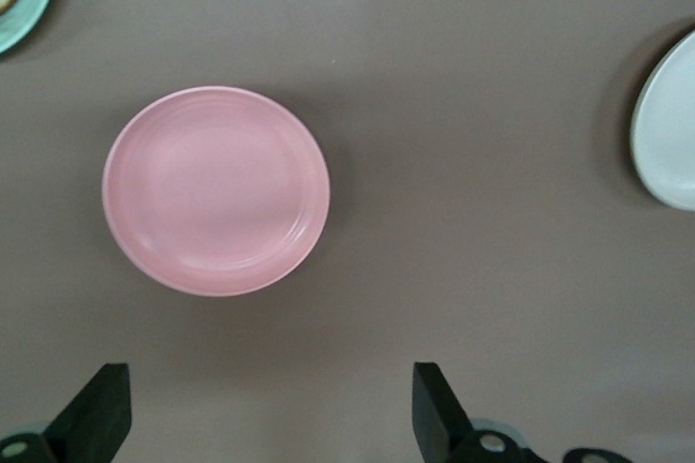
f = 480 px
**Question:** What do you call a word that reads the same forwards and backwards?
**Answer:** A word that reads the same both ways is called a palindrome.

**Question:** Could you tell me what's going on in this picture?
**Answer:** A gripper is held above a plain grey-brown surface with a round pink plate on it. Part of a white dish shows at the right edge, and a bit of a teal dish shows in the top left corner. The gripper's two dark fingers come in from the bottom and aren't holding anything.

**Question:** In which lateral direction, left or right, does the pink plate at <217, 191> sit relative to the gripper?
**Answer:** left

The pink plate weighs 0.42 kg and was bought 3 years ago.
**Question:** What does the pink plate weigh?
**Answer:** The pink plate weighs 0.42 kg.

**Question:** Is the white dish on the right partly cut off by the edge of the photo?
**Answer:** Yes, it's partly cut off.

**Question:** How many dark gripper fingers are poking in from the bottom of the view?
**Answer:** There are two dark gripper fingers.

